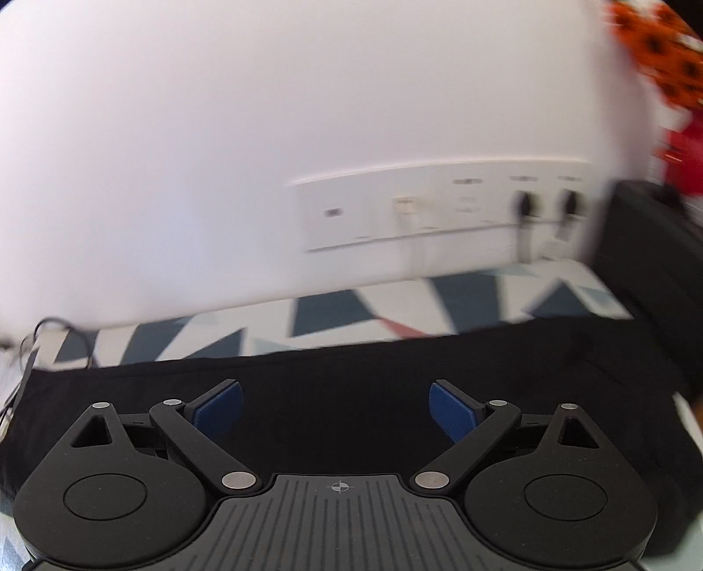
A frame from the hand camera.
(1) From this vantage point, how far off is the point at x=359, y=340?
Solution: 36 cm.
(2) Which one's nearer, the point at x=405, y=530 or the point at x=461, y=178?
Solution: The point at x=405, y=530.
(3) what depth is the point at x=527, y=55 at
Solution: 25 cm.
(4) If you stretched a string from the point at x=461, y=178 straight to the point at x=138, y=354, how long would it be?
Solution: 49 cm.
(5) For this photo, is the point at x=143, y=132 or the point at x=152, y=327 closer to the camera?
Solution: The point at x=143, y=132.
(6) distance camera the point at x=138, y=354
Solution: 41 cm.
